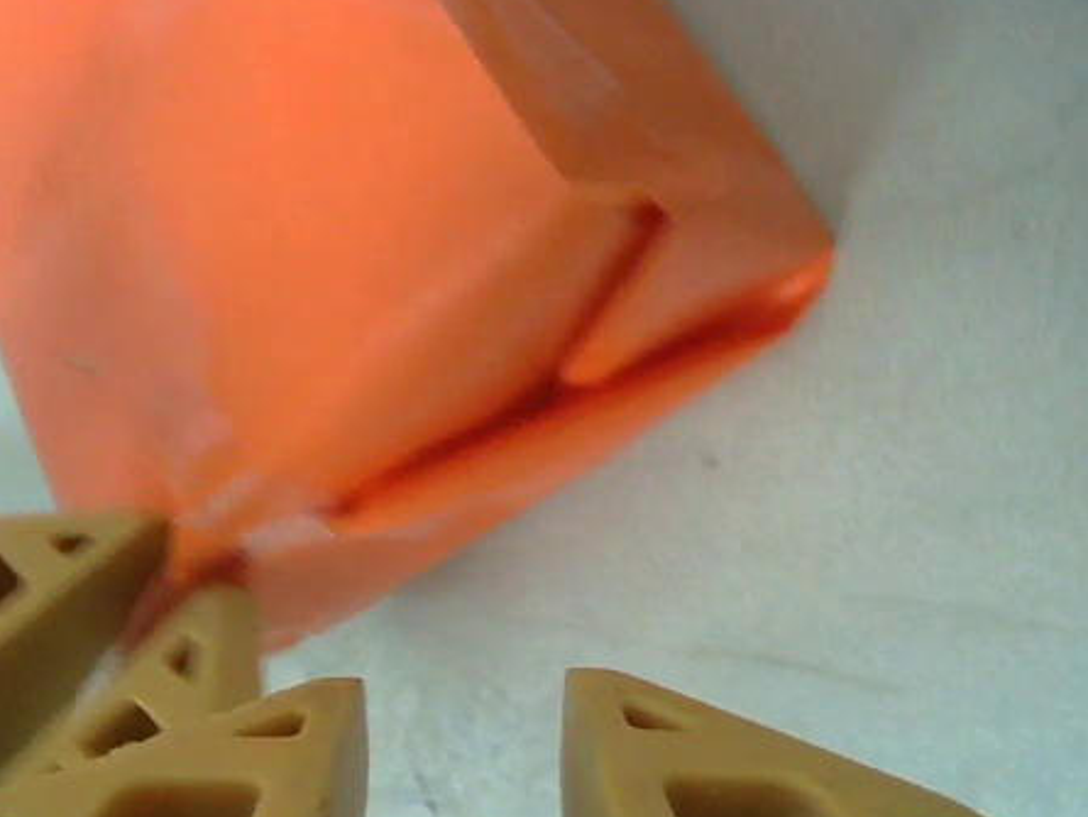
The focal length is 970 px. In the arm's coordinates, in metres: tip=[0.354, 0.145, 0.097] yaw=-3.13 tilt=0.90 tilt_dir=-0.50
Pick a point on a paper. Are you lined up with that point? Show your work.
Paper: pixel (245, 204)
Spot straight below the gripper: (871, 560)
Error right in the image ≈ -0.050 m
Error up in the image ≈ 0.054 m
Image right, in the arm's axes = (cos(yaw), sin(yaw)) = (cos(-3.13), sin(-3.13)) = (-1.000, -0.012)
Image up, in the arm's axes = (-sin(yaw), cos(yaw)) = (0.012, -1.000)
Move = error right × image right + error up × image up = -0.050 × (-1.000, -0.012) + 0.054 × (0.012, -1.000) = (0.051, -0.053) m
Target = tip + move = (0.354, 0.145) + (0.051, -0.053) = (0.405, 0.092) m
Distance to move = √(0.051² + (-0.053)²) = 0.074 m
Lined up (within 0.02 m)? 0.074 ≥ 0.02, so no
